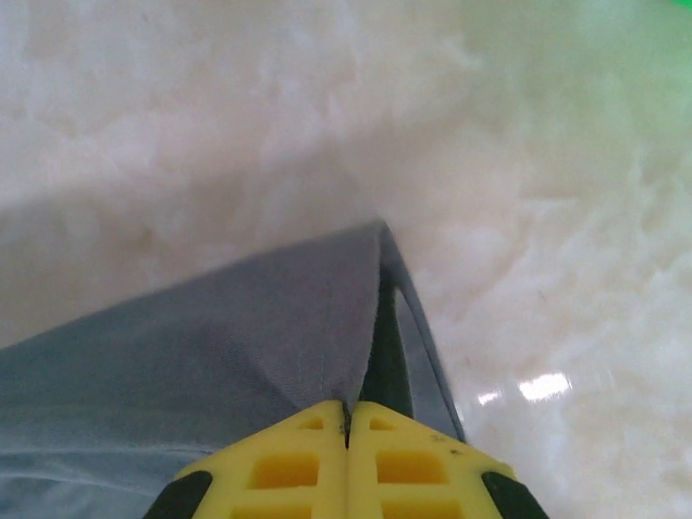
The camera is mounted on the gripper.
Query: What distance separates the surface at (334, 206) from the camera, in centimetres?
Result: 16.9 centimetres
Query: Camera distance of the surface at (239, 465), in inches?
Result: 2.6 inches
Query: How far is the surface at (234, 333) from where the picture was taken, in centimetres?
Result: 17.7 centimetres
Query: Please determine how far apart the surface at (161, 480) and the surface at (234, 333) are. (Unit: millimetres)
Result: 81 millimetres
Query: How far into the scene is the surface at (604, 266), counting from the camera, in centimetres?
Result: 16.3 centimetres
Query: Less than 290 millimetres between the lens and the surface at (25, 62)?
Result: Yep
